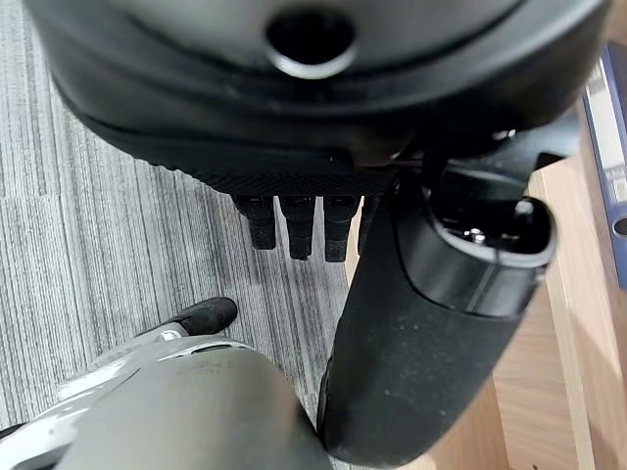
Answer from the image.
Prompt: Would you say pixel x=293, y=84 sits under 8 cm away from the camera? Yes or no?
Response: Yes

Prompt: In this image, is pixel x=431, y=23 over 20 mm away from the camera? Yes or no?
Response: Yes

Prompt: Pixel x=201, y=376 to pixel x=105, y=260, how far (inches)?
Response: Close to 21.7 in.

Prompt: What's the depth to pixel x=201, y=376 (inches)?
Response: Around 4.1 in.

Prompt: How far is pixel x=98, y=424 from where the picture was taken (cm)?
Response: Pixel x=98, y=424 sits about 9.6 cm away.

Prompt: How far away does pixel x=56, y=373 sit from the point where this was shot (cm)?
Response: It's 48.8 cm away.

